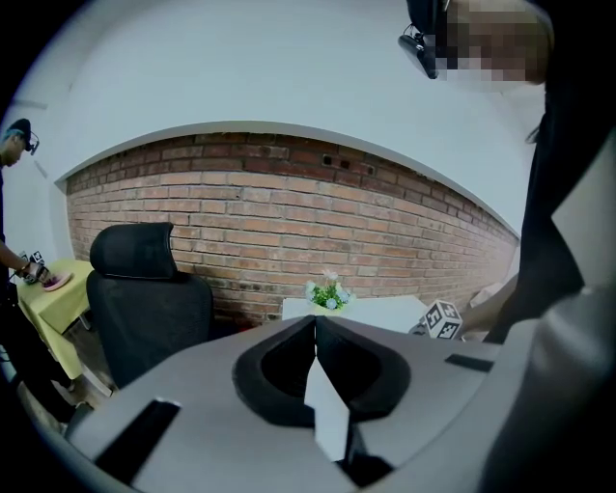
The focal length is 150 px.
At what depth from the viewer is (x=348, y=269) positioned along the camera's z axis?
683 millimetres

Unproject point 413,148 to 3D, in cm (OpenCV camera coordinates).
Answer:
(39.8, -37.2, 41.1)

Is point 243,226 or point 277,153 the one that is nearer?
point 277,153

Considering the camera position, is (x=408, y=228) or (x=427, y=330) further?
(x=408, y=228)

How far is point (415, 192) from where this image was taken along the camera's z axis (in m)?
0.608

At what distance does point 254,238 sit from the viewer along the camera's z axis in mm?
590

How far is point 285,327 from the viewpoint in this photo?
0.086m

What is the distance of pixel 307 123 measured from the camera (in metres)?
0.361

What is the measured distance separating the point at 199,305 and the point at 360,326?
44.4cm

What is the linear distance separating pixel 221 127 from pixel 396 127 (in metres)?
0.614

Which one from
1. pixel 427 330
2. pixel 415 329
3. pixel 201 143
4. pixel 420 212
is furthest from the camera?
pixel 420 212

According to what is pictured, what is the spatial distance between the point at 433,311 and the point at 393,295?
54.3 cm

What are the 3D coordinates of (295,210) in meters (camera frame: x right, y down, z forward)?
(-0.049, -0.145, 0.578)

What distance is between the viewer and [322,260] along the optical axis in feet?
2.138

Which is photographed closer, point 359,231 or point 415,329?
point 415,329

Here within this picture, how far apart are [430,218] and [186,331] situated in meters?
1.159

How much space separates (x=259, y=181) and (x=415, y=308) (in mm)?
1009

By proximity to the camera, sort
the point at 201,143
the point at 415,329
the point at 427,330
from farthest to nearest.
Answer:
1. the point at 201,143
2. the point at 415,329
3. the point at 427,330

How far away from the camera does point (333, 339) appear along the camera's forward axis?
3.20 inches

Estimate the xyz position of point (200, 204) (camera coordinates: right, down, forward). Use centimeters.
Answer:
(-45.5, -17.9, 52.1)

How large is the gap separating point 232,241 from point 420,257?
992 mm

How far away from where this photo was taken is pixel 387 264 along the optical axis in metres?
0.704

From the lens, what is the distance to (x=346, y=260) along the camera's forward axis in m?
0.666
